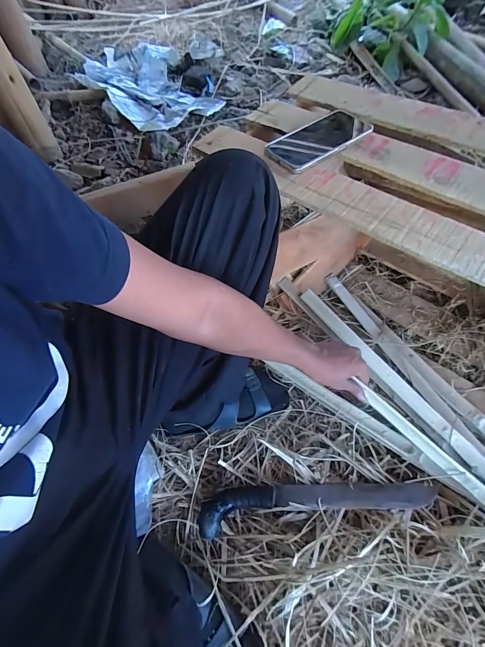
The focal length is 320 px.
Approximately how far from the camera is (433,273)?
701 millimetres

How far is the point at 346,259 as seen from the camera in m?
0.714

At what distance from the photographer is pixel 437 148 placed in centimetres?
48.1

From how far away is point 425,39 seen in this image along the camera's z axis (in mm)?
1051

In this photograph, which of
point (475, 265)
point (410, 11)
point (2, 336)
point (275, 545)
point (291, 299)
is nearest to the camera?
point (2, 336)

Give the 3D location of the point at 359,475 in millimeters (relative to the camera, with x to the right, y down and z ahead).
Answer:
(203, 263, 557)

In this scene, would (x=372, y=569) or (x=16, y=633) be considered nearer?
(x=16, y=633)

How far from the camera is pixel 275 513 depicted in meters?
0.535

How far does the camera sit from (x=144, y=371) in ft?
1.241

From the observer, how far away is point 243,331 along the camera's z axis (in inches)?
14.94

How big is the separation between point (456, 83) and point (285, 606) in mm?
1430

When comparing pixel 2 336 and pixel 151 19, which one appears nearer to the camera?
pixel 2 336

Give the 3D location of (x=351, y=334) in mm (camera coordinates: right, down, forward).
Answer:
(206, 20, 608)

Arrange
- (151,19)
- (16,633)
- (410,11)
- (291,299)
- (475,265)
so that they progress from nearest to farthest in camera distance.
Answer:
1. (16,633)
2. (475,265)
3. (291,299)
4. (410,11)
5. (151,19)

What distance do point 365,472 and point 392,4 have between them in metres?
1.543

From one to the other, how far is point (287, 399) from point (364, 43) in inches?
52.75

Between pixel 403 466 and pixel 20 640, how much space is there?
0.547 meters

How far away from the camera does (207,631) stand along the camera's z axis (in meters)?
0.444

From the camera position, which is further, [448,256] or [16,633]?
[448,256]

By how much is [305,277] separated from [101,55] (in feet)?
4.150

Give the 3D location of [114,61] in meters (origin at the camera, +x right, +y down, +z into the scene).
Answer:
(-0.437, -0.894, 1.100)

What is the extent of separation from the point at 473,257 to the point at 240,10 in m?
1.554

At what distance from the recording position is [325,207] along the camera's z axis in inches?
16.92
